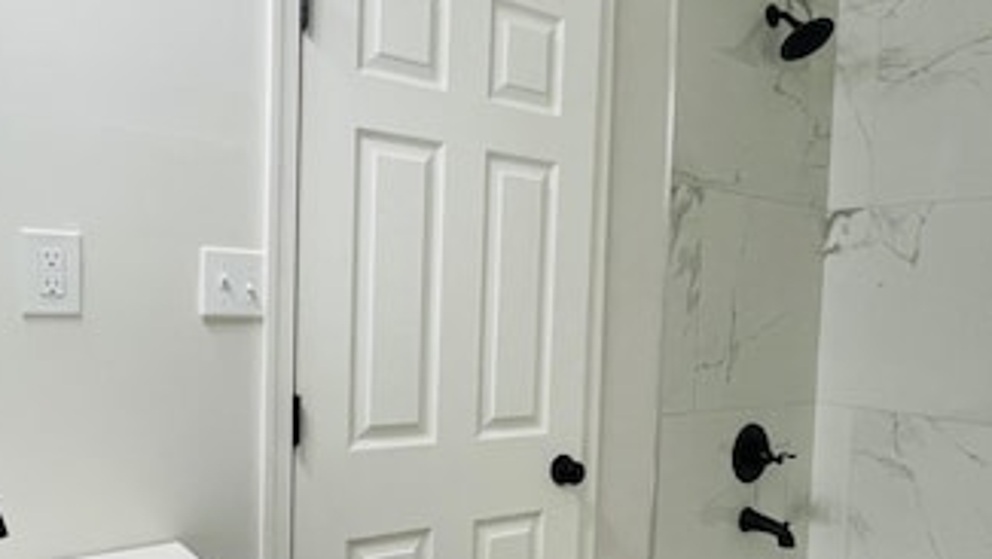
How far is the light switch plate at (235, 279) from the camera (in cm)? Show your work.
Opposite edges: (231, 247), (231, 321)
Real size ≈ 13.2 cm
Size in the image = 321 − 247 = 74 px
Focal length ≈ 770 px
Depth = focal length × real size / size in the image = 770 × 13.2 / 74 = 137.4 cm
